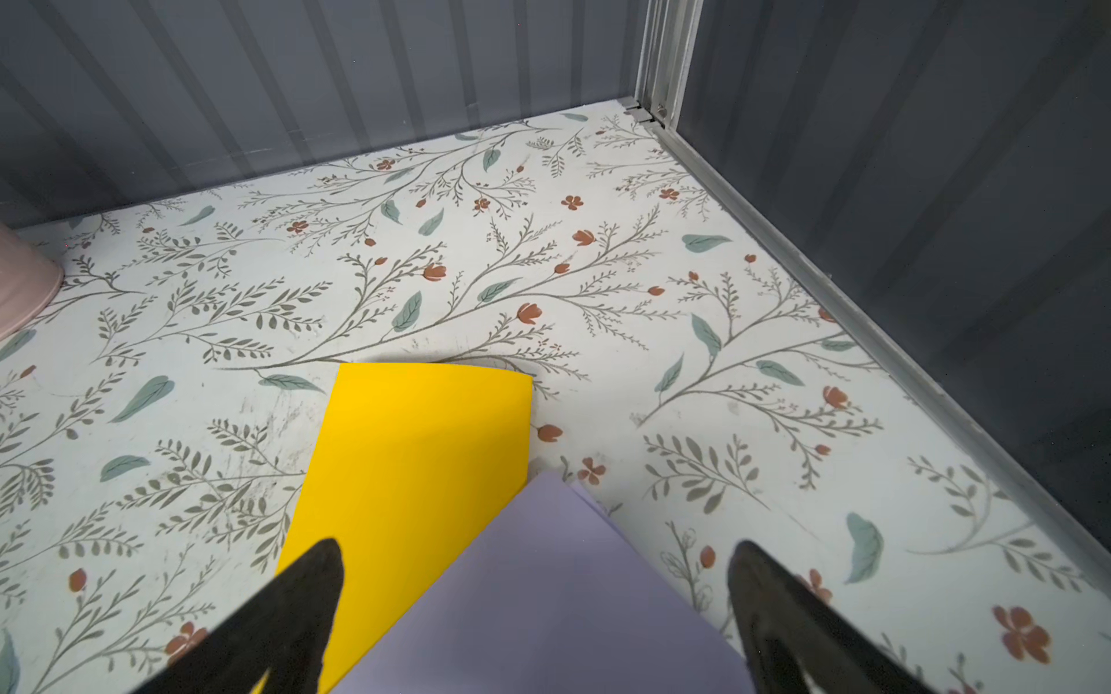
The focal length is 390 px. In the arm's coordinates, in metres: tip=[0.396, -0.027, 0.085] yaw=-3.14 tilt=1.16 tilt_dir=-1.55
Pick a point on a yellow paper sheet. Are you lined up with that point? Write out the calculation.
Yellow paper sheet: pixel (418, 468)
Where the gripper would land if lowered straight down: (547, 603)
Offset right in the picture ≈ -0.059 m
Offset up in the picture ≈ 0.049 m
Picture right, in the arm's axes = (cos(yaw), sin(yaw)) = (cos(-3.14), sin(-3.14)) = (-1.000, -0.002)
Picture up, in the arm's axes = (-sin(yaw), cos(yaw)) = (0.002, -1.000)
Move = offset right × picture right + offset up × picture up = -0.059 × (-1.000, -0.002) + 0.049 × (0.002, -1.000) = (0.059, -0.049) m
New position = tip + move = (0.396, -0.027) + (0.059, -0.049) = (0.455, -0.076) m
Distance to move = √(0.059² + (-0.049)²) = 0.077 m
Lined up (within 0.02 m)? 0.077 ≥ 0.02, so no
